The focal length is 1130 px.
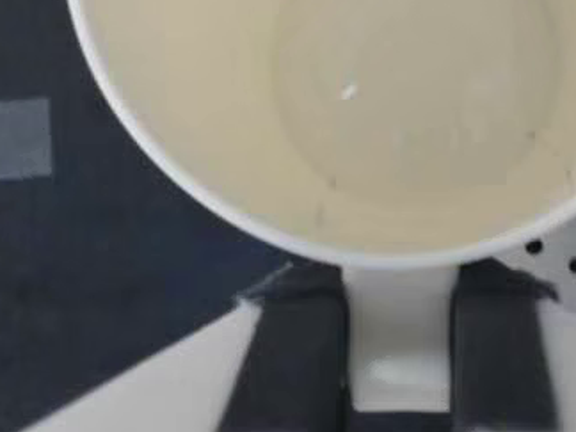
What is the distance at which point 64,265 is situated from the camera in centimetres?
27.1

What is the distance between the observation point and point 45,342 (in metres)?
0.269

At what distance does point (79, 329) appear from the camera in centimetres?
26.8

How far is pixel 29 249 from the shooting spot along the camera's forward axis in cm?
27.3

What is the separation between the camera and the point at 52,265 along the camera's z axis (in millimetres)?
271

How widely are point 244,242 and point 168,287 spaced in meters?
0.021

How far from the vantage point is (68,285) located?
27.0cm

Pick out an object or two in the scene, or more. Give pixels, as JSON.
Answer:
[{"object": "empty cup", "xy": [395, 40]}]

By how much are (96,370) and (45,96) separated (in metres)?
0.066

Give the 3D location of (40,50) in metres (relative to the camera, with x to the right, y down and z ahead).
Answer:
(-0.059, -0.039, 0.279)

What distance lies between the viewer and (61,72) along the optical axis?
27.8cm

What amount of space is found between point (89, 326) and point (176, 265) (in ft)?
0.081

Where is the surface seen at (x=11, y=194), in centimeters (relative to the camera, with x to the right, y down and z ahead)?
(-6.5, -0.5, 27.5)

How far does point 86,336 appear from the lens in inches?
10.52

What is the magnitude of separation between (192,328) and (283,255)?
0.088 feet
